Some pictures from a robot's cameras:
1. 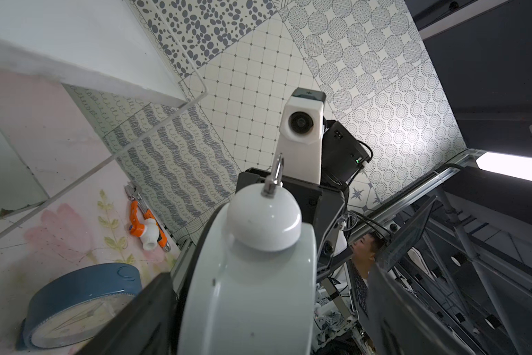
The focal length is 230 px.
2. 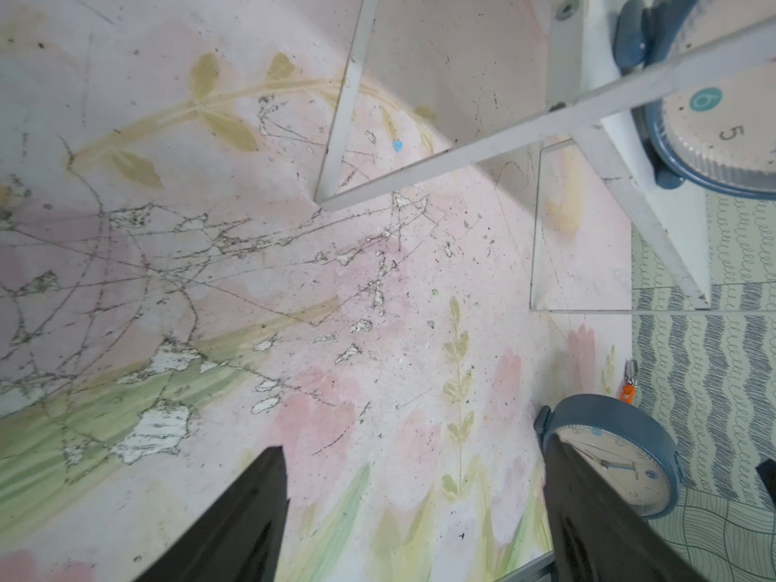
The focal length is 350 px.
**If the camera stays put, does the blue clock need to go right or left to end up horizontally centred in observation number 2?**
left

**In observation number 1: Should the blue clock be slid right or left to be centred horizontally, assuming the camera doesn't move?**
right

